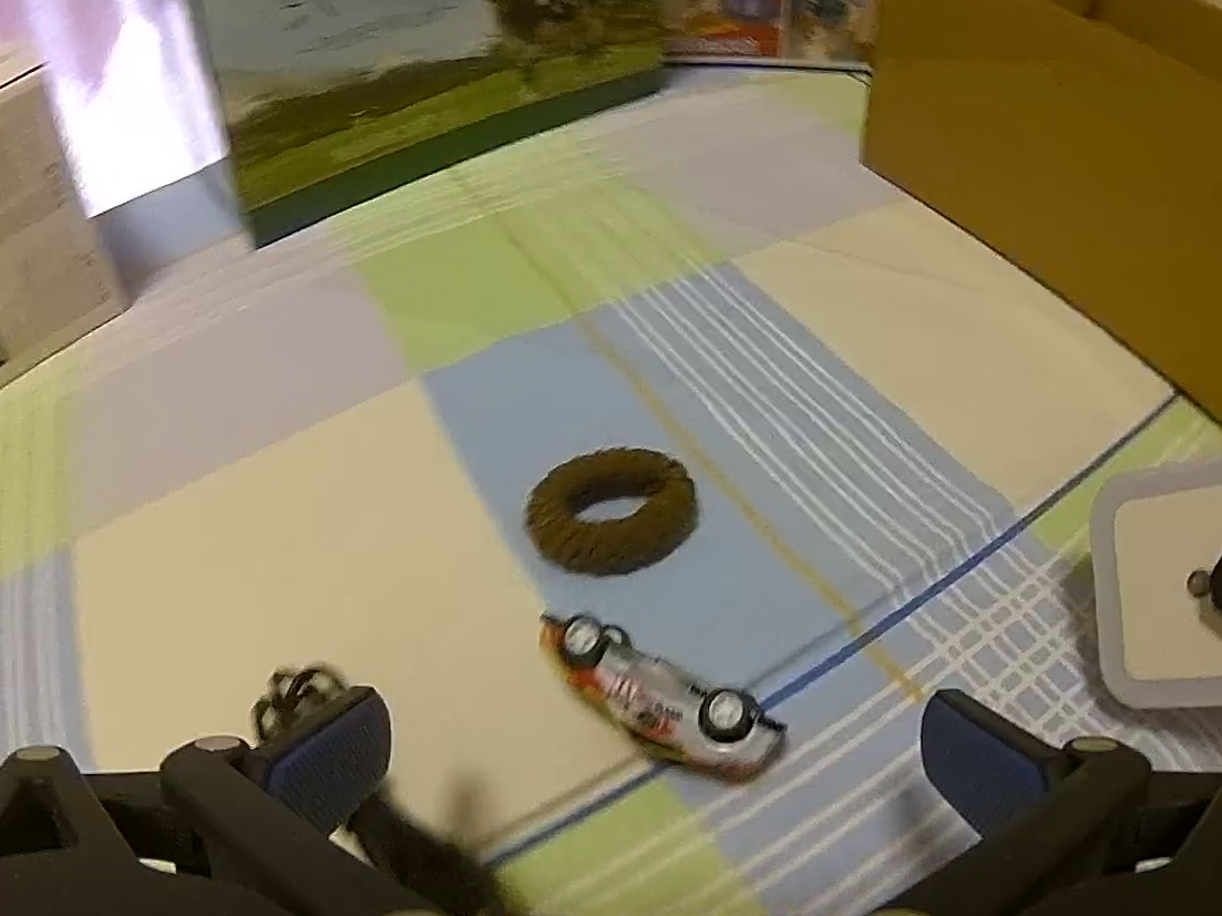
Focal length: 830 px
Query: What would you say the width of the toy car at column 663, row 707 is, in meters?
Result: 0.020m.
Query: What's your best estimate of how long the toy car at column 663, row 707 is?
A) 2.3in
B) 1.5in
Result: A
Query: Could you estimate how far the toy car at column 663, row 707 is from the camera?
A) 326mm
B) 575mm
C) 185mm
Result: C
